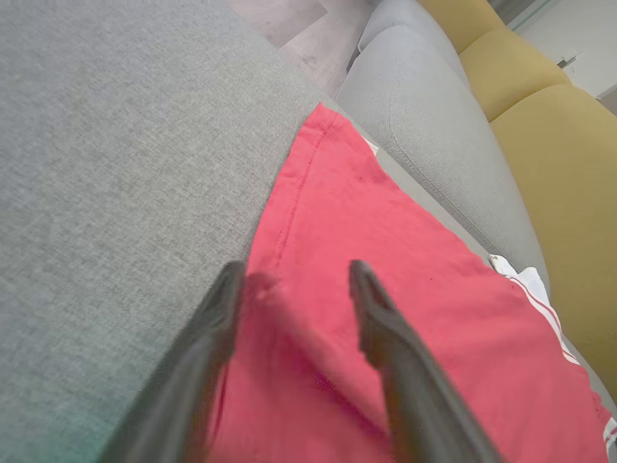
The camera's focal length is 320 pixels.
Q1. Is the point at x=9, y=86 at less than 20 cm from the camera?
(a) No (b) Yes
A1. b

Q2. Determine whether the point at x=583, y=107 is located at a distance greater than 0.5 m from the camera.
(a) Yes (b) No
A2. a

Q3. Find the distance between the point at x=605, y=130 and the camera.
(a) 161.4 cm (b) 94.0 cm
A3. b

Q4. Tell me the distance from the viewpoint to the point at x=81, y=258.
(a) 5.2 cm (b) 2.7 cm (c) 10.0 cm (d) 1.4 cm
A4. c

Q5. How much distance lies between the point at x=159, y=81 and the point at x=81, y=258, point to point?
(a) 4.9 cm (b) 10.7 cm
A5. b

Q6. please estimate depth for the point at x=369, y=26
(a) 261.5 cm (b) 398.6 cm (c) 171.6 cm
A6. c

